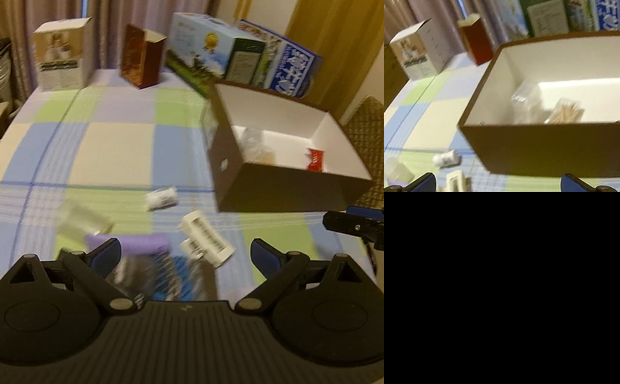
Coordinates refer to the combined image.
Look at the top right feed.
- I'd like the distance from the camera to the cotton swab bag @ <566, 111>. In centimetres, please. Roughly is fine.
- 36 cm
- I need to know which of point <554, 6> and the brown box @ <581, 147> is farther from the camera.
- point <554, 6>
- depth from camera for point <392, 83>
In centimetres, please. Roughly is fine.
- 133 cm
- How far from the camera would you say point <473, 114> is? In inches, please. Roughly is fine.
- 12 in
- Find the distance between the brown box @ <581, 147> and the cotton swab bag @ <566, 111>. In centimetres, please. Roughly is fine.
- 13 cm
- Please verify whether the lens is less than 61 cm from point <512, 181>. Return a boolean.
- true
